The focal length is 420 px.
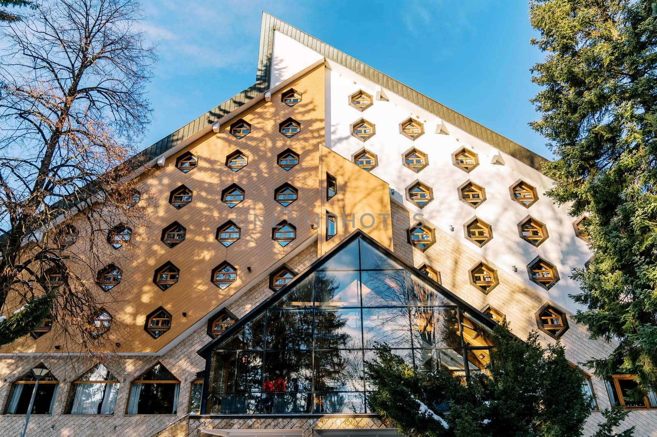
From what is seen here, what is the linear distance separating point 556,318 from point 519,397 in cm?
543

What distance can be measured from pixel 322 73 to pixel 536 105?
7568 mm

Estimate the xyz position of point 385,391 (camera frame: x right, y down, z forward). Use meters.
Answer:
(0.88, 2.65, 6.38)

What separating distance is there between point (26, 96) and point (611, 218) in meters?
10.7

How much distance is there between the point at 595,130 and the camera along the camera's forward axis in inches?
316

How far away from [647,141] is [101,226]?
41.7ft

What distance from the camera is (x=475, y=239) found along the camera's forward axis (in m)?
11.5

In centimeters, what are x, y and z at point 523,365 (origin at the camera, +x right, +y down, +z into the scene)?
(298, 224, 636)

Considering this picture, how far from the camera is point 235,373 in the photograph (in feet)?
27.0

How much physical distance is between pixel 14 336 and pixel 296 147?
860 cm

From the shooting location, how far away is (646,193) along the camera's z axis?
23.0 feet

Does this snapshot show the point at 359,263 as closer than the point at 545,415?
No

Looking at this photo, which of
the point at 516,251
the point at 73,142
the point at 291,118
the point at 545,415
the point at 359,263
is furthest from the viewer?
the point at 291,118

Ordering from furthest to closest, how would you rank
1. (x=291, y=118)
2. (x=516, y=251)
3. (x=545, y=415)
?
(x=291, y=118) > (x=516, y=251) > (x=545, y=415)

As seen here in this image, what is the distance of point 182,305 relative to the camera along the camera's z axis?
35.6ft

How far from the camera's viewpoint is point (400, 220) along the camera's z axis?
38.8 ft

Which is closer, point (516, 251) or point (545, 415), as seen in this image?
point (545, 415)

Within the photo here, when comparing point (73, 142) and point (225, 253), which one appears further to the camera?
point (225, 253)

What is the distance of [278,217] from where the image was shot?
11844mm

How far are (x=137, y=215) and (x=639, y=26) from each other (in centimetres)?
1062

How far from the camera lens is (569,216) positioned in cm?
1152

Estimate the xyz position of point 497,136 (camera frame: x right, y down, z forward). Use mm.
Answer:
(5177, -2510, 12758)

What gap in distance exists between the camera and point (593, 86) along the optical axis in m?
8.45
